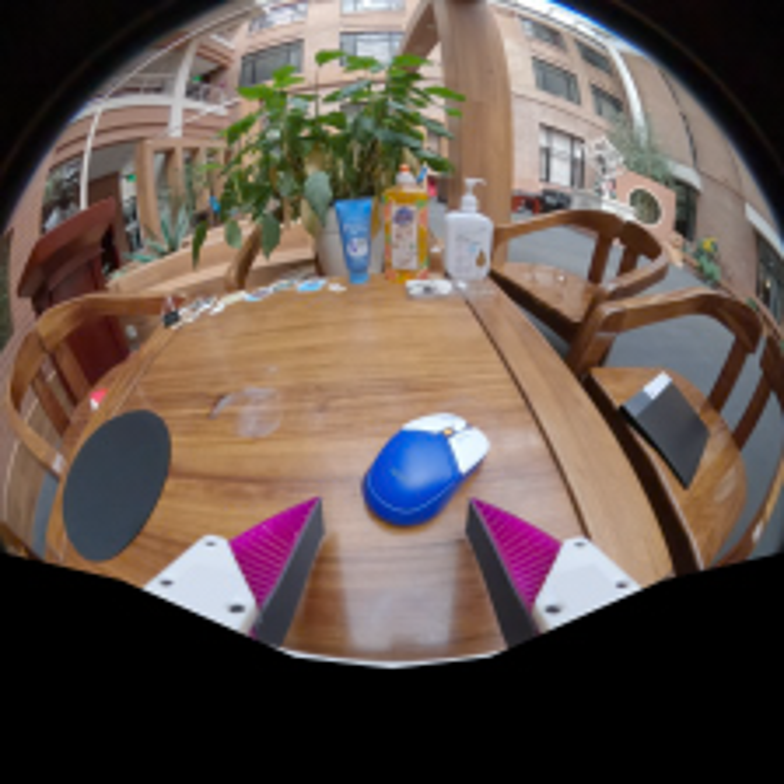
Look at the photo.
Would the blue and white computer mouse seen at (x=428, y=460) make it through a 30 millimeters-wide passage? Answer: no
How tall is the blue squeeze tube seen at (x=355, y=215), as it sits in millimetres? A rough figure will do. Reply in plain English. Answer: In this pose, the height of the blue squeeze tube seen at (x=355, y=215) is 150 millimeters.
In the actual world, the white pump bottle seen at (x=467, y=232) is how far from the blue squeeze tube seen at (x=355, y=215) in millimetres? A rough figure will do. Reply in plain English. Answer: The real-world distance between the white pump bottle seen at (x=467, y=232) and the blue squeeze tube seen at (x=355, y=215) is approximately 199 millimeters.
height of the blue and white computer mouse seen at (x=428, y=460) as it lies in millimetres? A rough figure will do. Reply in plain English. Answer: In this pose, the height of the blue and white computer mouse seen at (x=428, y=460) is 41 millimeters.
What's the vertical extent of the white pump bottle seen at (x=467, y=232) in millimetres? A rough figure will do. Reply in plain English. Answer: In this pose, the height of the white pump bottle seen at (x=467, y=232) is 125 millimeters.
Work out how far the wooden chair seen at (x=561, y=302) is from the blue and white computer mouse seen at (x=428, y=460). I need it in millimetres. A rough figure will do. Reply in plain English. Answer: The distance from the wooden chair seen at (x=561, y=302) to the blue and white computer mouse seen at (x=428, y=460) is 913 millimeters.
